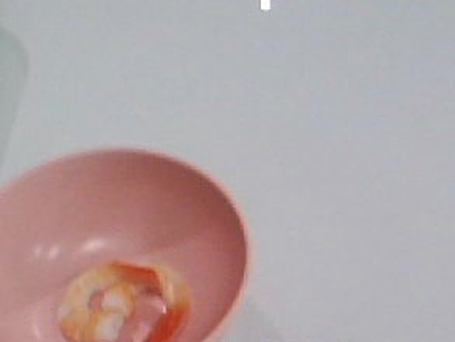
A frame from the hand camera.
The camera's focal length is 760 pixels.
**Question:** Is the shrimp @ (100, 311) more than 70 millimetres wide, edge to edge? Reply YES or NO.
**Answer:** NO

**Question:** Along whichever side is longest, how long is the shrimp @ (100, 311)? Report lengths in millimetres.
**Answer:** 64

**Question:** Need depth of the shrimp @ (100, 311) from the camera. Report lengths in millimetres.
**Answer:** 375

